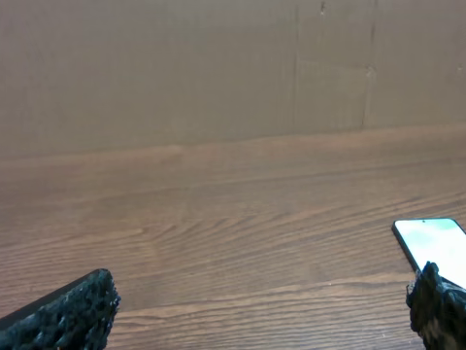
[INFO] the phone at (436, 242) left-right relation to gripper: right
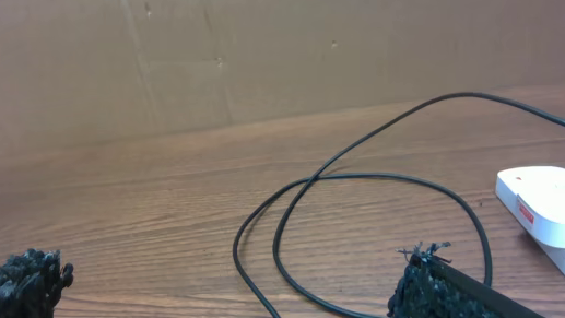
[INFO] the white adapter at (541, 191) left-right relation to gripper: right
